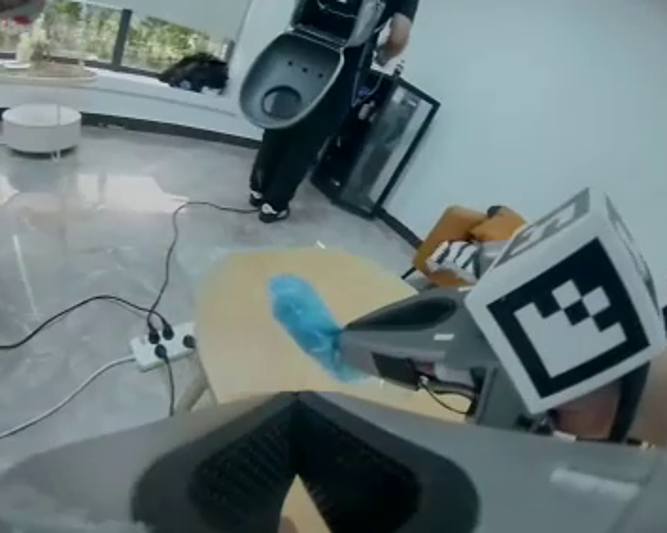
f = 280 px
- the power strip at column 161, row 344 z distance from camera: 2.1 ft
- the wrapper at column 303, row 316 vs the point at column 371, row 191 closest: the wrapper at column 303, row 316
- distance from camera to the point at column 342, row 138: 7.0 ft
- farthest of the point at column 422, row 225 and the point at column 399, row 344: the point at column 422, row 225
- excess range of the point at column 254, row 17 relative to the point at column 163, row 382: 3.7 ft
